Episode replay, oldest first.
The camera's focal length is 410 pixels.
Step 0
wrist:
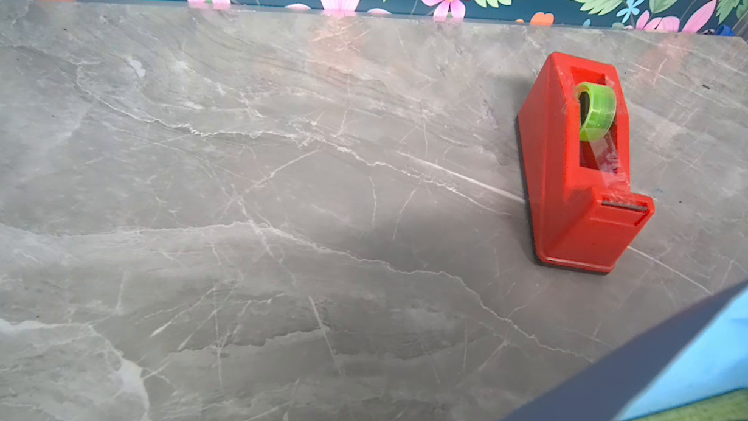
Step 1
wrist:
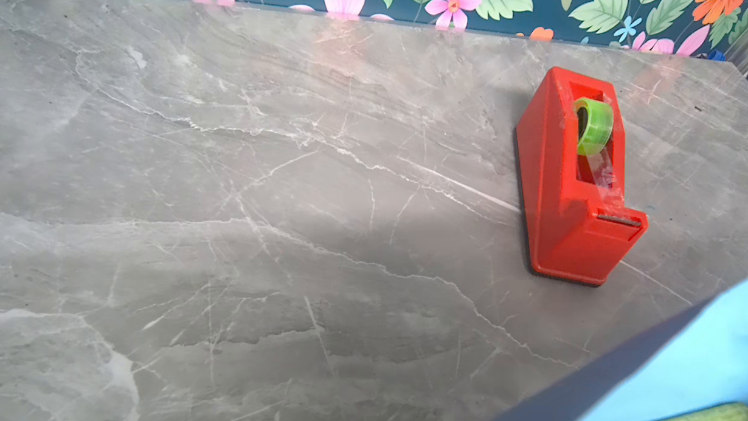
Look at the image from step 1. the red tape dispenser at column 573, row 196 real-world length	163 mm
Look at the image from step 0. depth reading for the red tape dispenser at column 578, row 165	284 mm
